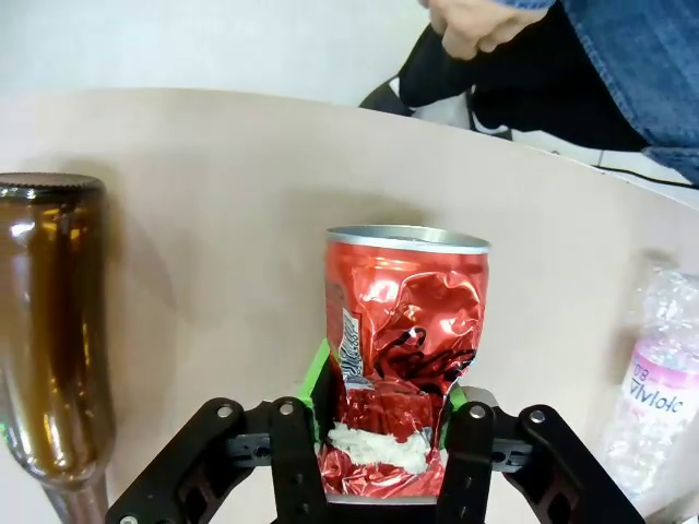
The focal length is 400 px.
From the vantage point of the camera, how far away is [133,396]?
0.157 meters

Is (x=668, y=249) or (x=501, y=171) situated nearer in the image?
(x=501, y=171)

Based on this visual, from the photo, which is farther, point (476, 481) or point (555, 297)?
point (555, 297)

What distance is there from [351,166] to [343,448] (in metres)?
0.100

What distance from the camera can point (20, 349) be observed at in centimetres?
9.8

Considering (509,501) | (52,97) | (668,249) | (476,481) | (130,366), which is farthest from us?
(509,501)

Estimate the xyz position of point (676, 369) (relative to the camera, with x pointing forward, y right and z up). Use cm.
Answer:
(14.4, 16.3, -5.1)

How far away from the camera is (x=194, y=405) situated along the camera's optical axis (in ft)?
0.529

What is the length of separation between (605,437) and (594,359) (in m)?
0.064

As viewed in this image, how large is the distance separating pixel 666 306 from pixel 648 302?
1.8cm

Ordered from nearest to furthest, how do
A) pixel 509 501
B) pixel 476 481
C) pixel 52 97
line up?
pixel 476 481
pixel 52 97
pixel 509 501

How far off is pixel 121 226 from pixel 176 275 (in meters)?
0.030

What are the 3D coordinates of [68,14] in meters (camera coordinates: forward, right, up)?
(0.668, -0.716, 0.644)

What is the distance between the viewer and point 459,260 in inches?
4.22

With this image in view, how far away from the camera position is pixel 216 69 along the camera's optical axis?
76.7 cm

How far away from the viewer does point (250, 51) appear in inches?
30.19

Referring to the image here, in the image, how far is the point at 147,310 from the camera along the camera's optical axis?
0.148 m

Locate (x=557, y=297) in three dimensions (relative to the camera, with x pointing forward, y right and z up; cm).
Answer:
(17.1, 9.9, -1.4)

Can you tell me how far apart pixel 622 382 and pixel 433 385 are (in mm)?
166

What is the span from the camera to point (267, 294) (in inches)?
6.03

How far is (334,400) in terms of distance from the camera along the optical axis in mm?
125

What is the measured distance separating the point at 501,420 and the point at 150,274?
138 millimetres

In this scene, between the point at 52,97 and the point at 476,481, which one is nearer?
the point at 476,481
